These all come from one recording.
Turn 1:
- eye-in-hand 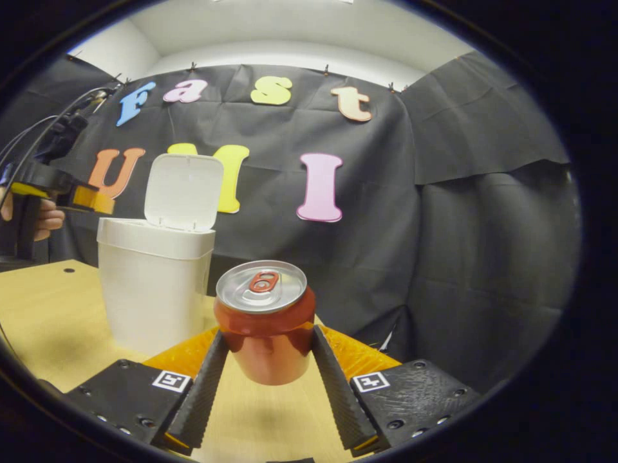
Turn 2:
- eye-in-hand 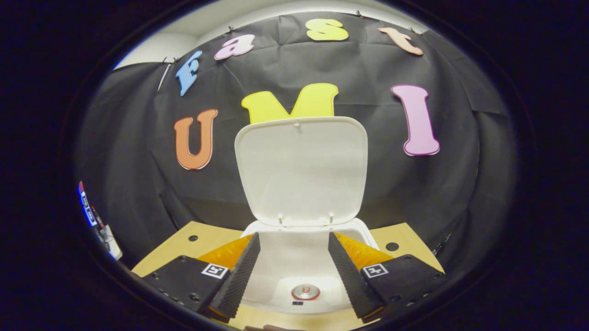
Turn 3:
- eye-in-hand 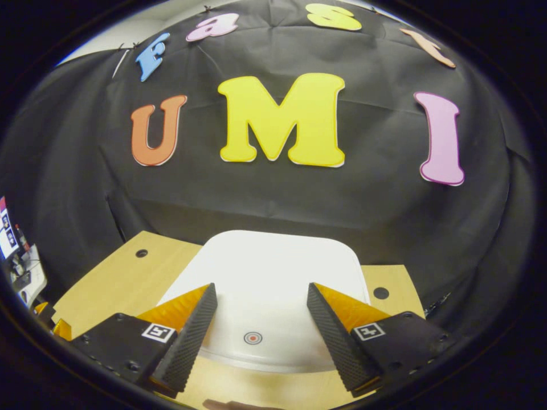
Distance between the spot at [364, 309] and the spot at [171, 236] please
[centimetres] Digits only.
80.2
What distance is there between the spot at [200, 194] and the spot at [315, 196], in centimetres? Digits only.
36.4
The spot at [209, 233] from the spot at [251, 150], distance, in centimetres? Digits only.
36.5
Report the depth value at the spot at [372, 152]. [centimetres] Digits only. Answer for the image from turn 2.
44.7
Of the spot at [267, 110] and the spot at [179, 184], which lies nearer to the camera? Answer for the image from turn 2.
spot at [267, 110]
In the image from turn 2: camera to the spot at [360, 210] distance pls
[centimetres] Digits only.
50.4
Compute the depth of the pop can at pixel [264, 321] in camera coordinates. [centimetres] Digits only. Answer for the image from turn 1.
9.6
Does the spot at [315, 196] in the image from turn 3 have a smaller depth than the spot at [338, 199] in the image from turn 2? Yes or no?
no
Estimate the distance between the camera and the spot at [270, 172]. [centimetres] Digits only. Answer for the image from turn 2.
22.1
